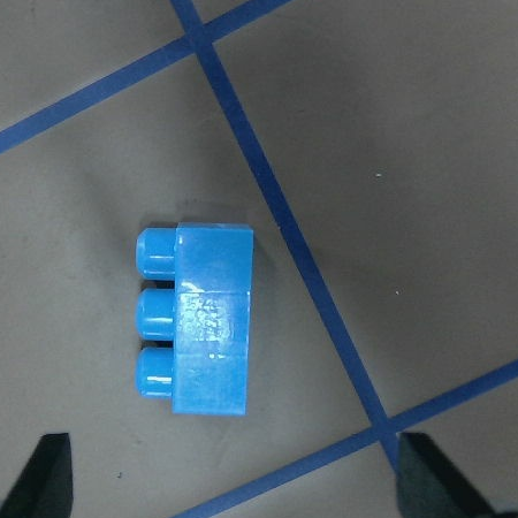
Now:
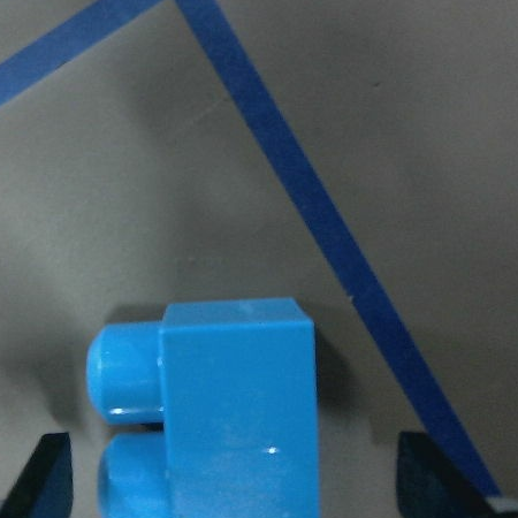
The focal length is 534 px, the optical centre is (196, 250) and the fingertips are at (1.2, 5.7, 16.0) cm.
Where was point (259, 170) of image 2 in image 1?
[235, 153]
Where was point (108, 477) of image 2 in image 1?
[143, 305]
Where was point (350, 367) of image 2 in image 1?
[275, 265]
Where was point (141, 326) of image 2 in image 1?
[166, 229]
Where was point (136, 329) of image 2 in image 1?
[164, 230]
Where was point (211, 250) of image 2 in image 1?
[205, 194]
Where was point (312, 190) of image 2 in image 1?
[262, 166]
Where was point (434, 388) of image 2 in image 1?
[320, 280]
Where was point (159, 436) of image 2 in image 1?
[169, 289]
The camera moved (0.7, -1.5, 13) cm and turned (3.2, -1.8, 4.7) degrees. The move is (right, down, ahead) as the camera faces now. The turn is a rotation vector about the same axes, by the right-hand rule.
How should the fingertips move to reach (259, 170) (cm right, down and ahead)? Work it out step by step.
Match in image 1: (235, 153)
Lens distortion: small, but the shift is too small to rely on once the turn is undone
Depth ≈ 15.5 cm
Right of the camera = (x − centre x) × depth / focal length = (259 − 196) × 15.5 / 534 = 1.8 cm
Down from the camera = (y − centre y) × depth / focal length = (170 − 250) × 15.5 / 534 = -2.3 cm
From the fingertips = (right, down, depth) − fingertips = (1.8, -2.3, 15.5) − (1.2, 5.7, 16.0) = (0.6, -8.0, -0.5) cm
Between the fingers? no
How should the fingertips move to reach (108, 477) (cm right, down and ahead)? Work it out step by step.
Match in image 1: (143, 305)
Lens distortion: small
With the camera's turn undone = (143, 305) rotated by (-3.2, 1.8, -4.7) degrees = (165, 339)
Parallax in y = 339 − 477 = -138 px
Pixels from centre = 339 − 250 = 89 px
Depth = (focal length × move down − pixels from centre × move ahead) / parallax = (534 × (-1.5) − 89 × 13) / (-138) = (-801 − 1157) / (-138) = -1958 / (-138) = 14.2 cm
Right of the camera = (x − centre x) × depth / focal length = (108 − 196) × 14.2 / 534 = -2.3 cm
Down from the camera = (y − centre y) × depth / focal length = (477 − 250) × 14.2 / 534 = 6.0 cm
From the fingertips = (right, down, depth) − fingertips = (-2.3, 6.0, 14.2) − (1.2, 5.7, 16.0) = (-3.5, 0.3, -1.8) cm
Between the fingers? maybe
